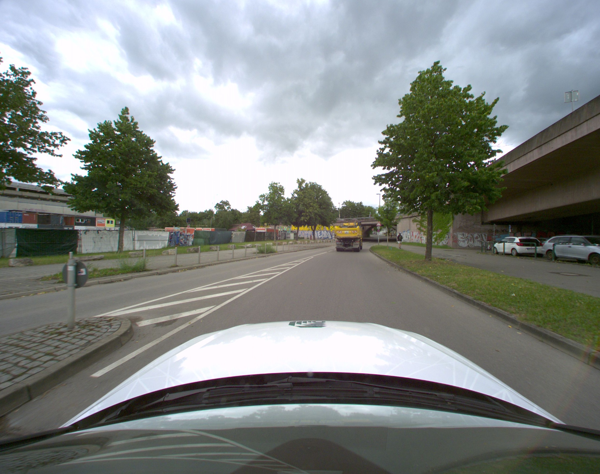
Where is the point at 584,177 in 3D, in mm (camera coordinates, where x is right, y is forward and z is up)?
(18862, 15127, 3867)

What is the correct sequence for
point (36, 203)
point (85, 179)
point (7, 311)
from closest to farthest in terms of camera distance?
point (7, 311), point (85, 179), point (36, 203)

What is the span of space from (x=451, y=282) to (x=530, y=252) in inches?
594

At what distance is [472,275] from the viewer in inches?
285

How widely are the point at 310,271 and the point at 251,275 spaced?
263cm

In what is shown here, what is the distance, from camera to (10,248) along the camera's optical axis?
44.6ft

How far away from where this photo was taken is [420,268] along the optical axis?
9.27m

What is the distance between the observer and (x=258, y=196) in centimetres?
3659

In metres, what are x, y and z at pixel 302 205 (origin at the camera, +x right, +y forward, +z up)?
(-0.33, 44.00, 5.88)

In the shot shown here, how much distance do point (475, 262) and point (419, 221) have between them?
99.9 ft

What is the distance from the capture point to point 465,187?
396 inches

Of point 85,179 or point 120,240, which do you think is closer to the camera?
point 85,179

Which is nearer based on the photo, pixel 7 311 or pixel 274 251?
pixel 7 311

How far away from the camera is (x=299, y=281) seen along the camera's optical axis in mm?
7693

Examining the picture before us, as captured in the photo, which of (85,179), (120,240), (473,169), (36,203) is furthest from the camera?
(36,203)

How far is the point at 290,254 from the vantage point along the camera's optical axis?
19.8m

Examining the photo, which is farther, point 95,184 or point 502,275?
point 95,184

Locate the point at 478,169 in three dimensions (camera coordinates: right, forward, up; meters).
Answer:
(7.00, 9.01, 2.62)

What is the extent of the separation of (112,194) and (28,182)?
16.1ft

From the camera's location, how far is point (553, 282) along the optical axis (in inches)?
260

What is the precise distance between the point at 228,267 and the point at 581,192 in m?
23.5

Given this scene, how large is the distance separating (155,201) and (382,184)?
16244 millimetres

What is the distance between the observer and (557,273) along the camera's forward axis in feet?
26.2
